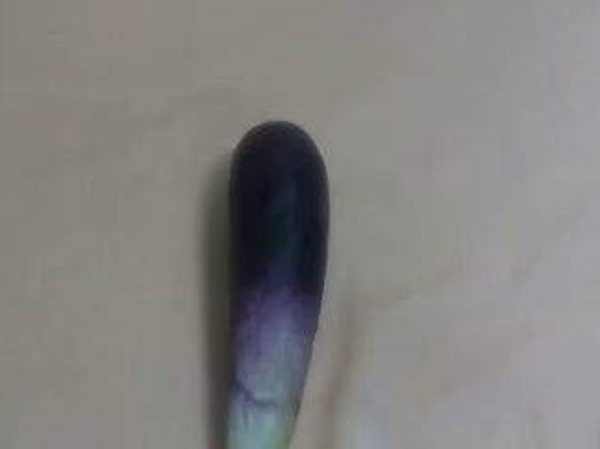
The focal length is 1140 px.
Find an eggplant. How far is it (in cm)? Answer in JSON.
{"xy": [278, 170], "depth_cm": 45.2}
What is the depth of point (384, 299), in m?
0.46
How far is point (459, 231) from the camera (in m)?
0.48
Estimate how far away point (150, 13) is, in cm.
57.5
